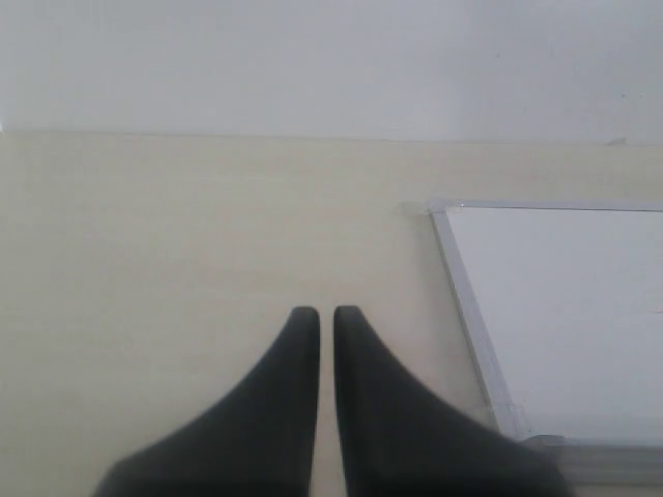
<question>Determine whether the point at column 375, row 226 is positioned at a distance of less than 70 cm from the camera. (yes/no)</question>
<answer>yes</answer>
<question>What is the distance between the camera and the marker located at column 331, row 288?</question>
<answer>no marker in view</answer>
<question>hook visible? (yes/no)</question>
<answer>no</answer>
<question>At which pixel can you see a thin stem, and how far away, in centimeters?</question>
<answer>no thin stem visible</answer>
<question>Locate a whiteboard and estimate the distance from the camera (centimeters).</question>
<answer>column 559, row 301, 40 cm</answer>
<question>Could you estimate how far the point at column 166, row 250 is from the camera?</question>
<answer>approx. 46 cm</answer>
